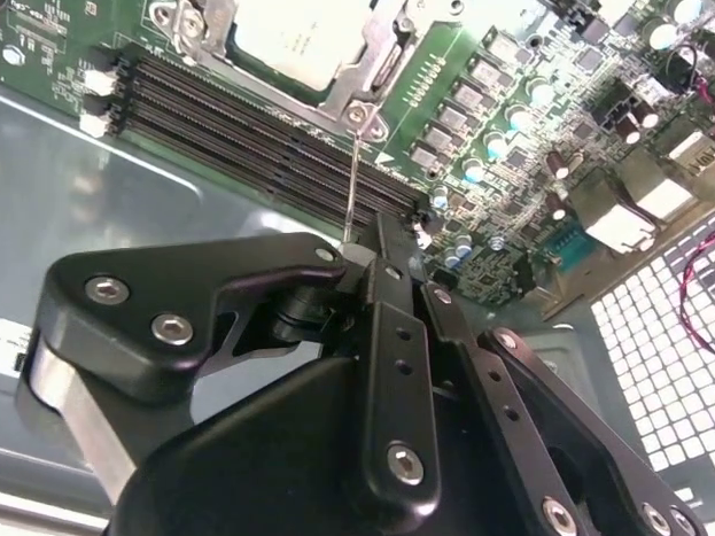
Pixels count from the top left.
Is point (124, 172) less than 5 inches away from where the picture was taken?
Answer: Nope
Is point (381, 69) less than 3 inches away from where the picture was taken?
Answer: Nope
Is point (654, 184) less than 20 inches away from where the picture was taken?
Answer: Yep
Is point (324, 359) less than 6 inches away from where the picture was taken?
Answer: Yep
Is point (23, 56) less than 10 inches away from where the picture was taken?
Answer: Yep
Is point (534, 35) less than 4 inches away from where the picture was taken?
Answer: Nope
